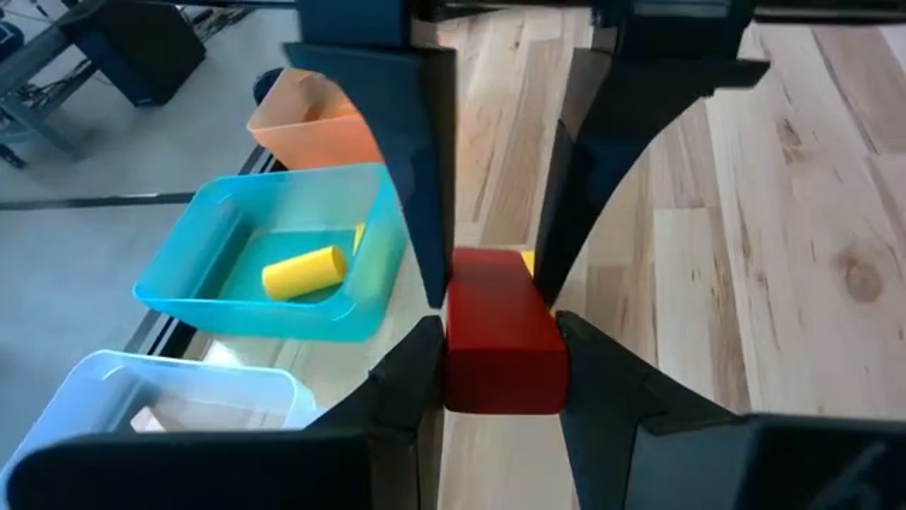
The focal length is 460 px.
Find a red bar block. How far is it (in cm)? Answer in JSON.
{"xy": [503, 333], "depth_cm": 9.4}
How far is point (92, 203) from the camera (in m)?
2.397
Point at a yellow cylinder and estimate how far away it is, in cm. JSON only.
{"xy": [305, 269], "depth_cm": 35.8}
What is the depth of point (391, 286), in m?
0.354
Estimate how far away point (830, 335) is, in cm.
24.6
